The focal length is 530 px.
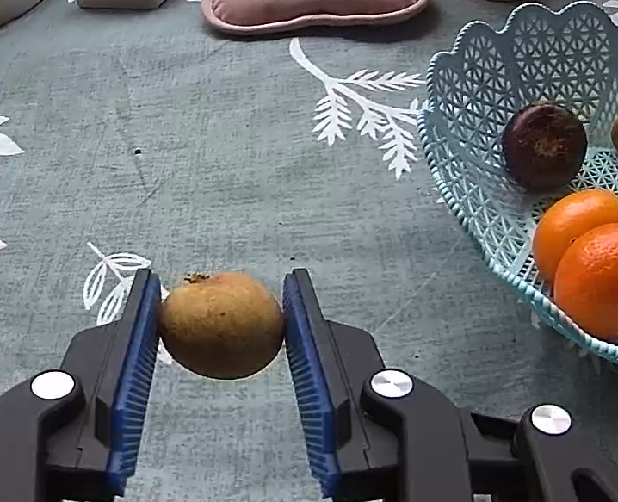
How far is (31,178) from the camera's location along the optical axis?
27.0 centimetres

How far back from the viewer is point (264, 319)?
0.381ft

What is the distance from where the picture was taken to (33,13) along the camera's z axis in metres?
0.422

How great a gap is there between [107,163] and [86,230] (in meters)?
0.050

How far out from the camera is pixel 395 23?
13.27 inches

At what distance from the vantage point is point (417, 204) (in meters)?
0.241

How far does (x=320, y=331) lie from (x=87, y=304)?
15.2 cm

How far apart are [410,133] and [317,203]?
6.8 centimetres

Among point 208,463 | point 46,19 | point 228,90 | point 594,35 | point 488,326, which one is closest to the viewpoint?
point 208,463

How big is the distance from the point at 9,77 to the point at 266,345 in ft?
1.111

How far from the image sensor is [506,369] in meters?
0.188

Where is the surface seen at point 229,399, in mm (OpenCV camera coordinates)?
(-27, 55, 189)

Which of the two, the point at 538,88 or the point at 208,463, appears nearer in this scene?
the point at 208,463

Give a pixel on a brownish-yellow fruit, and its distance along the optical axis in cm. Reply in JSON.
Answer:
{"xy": [221, 324], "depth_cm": 11.2}

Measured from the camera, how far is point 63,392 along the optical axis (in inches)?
2.94

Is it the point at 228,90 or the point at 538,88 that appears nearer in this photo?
the point at 538,88

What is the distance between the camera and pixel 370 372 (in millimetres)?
92

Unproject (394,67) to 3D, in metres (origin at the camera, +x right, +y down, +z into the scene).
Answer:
(0.055, -0.110, 0.309)
